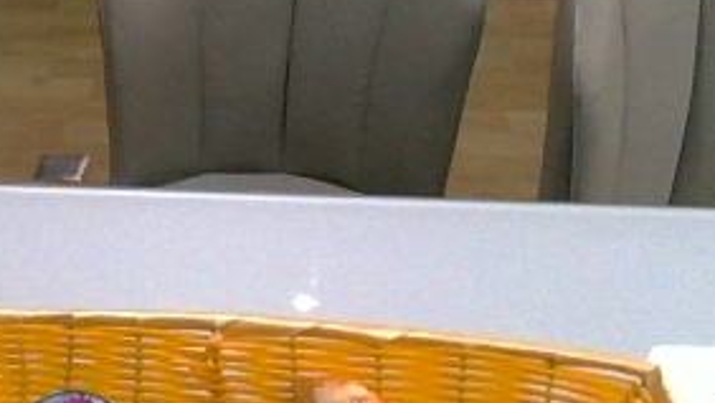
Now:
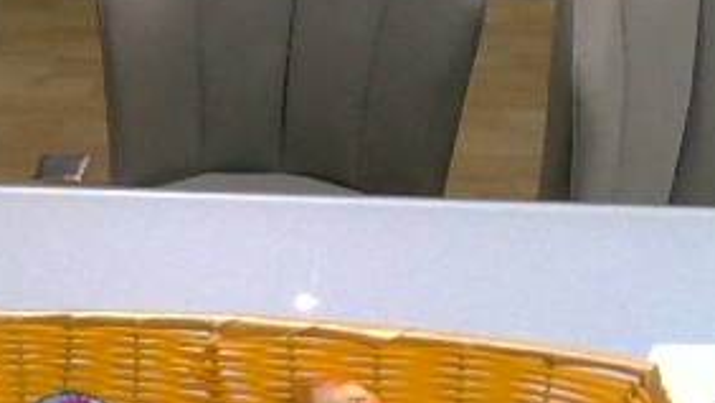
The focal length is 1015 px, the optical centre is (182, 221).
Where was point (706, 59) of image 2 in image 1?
[706, 60]
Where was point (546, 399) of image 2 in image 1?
[548, 399]
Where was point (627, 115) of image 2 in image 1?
[628, 116]
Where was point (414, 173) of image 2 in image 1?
[415, 174]
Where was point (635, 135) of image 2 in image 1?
[635, 136]
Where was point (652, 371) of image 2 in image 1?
[654, 371]
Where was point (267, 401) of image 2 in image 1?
[269, 401]
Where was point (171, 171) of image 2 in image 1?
[171, 171]
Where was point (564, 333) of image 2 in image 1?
[565, 333]
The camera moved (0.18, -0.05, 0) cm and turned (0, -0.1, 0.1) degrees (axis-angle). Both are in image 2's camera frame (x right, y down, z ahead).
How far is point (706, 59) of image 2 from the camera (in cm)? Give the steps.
In image 1: (706, 60)
Lens distortion: small
Without the rotation = (706, 60) rotated by (0, 0.1, -0.1) degrees = (708, 59)
Parallax in x = 708 - 706 = 2 px, too small to triangulate
Estimated depth: about 107.3 cm
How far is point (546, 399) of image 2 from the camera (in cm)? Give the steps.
In image 1: (548, 399)
Lens distortion: small
Without the rotation = (548, 399) rotated by (0, 0.1, -0.1) degrees = (550, 398)
Parallax in x = 550 - 546 = 4 px, too small to triangulate
Estimated depth: about 54.1 cm
